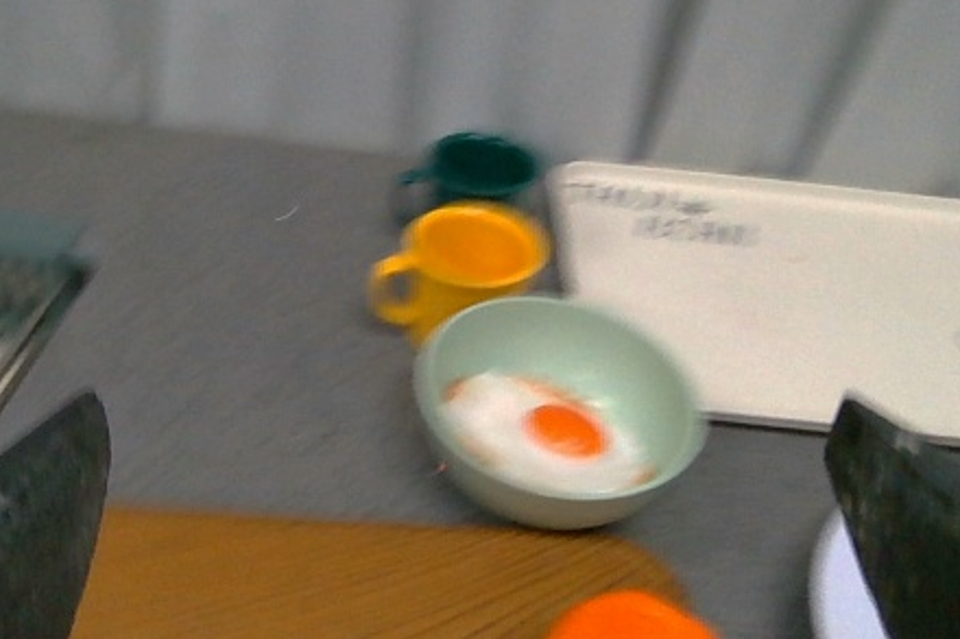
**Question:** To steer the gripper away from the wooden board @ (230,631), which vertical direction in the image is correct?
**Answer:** up

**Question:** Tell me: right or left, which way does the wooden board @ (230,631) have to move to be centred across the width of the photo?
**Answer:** right

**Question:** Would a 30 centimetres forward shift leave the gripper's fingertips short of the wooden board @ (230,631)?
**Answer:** no

